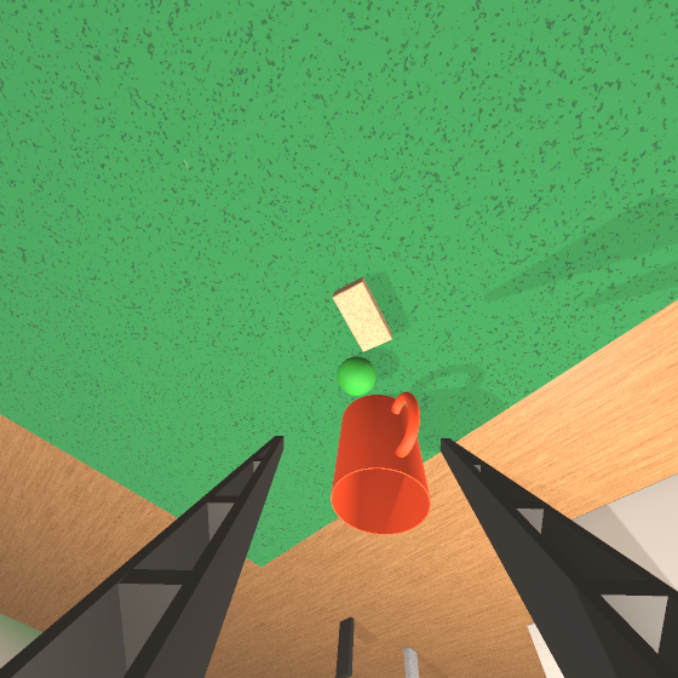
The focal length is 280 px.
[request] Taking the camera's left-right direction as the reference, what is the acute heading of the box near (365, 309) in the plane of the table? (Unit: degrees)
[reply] About 61 degrees.
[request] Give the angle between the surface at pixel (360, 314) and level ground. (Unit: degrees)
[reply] About 0 degrees.
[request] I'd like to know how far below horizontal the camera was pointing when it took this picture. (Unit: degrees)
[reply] About 65 degrees.
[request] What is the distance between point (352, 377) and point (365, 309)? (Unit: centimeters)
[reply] About 6.6 cm.
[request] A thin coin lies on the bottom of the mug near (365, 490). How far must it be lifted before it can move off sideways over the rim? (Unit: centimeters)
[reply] About 9.6 cm.
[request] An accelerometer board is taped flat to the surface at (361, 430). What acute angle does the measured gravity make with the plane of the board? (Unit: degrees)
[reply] About 0 degrees.
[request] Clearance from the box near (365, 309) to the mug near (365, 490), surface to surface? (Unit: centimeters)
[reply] About 5.4 cm.
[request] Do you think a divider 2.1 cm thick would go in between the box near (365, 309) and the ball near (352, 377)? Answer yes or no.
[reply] No.
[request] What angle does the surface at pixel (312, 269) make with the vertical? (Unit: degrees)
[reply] About 90 degrees.
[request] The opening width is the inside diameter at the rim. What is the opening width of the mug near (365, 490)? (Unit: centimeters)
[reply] About 8.4 cm.
